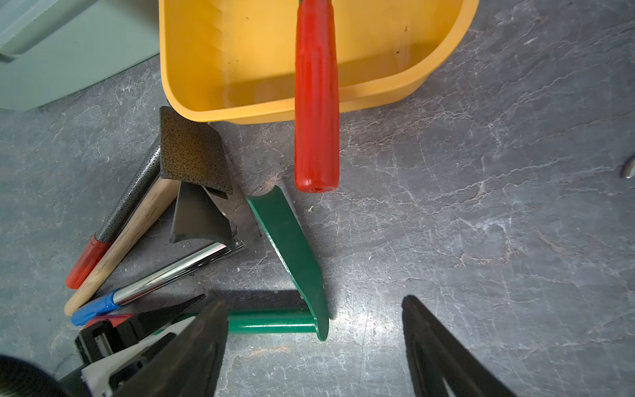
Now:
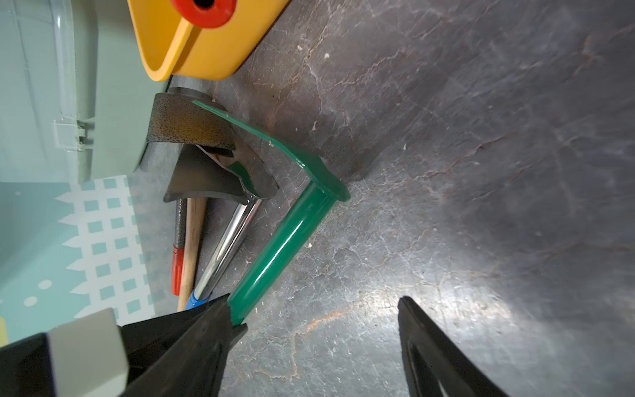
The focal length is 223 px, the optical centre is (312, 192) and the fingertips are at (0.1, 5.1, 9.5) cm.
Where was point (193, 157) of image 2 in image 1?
[192, 192]
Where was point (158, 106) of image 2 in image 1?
[166, 129]
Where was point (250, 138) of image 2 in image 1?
[243, 181]
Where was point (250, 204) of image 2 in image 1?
[234, 248]
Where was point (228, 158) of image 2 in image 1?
[223, 199]
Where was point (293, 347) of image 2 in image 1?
[229, 367]
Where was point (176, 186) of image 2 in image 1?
[179, 227]
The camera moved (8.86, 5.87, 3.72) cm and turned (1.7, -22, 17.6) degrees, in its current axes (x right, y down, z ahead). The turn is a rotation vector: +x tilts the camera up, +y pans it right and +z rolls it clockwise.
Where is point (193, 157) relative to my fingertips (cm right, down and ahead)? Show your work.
Match in image 1: (192, 192)
Lens distortion: small
With the camera's turn undone = (192, 192) rotated by (-1.7, 22, -17.6) degrees = (292, 218)
Parallax in x = 292 - 193 = 99 px
Pixels from centre = 292 - 312 = -20 px
Depth = (focal length * move right - pixels from centre * move ahead) / parallax = (223 * 8.86 - (-20) * 3.72) / 99 = (1975.78 - (-74.4)) / 99 = 2050.18 / 99 = 20.7 cm
Right of the camera ~ -11.0 cm
Down from the camera ~ -3.0 cm
Offset = (right, down, depth) - fingertips = (-11.0, -3.0, 20.7) - (0.1, 5.1, 9.5) = (-11.1, -8.1, 11.2) cm
Between the fingers? no
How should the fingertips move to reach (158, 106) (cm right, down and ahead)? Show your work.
Match in image 1: (166, 129)
Lens distortion: small
With the camera's turn undone = (166, 129) rotated by (-1.7, 22, -17.6) degrees = (258, 173)
Parallax in x = 258 - 158 = 100 px
Pixels from centre = 258 - 312 = -54 px
Depth = (focal length * move right - pixels from centre * move ahead) / parallax = (223 * 8.86 - (-54) * 3.72) / 100 = (1975.78 - (-200.88)) / 100 = 2176.66 / 100 = 21.8 cm
Right of the camera ~ -15.1 cm
Down from the camera ~ -7.8 cm
Offset = (right, down, depth) - fingertips = (-15.1, -7.8, 21.8) - (0.1, 5.1, 9.5) = (-15.2, -12.9, 12.3) cm
Between the fingers? no
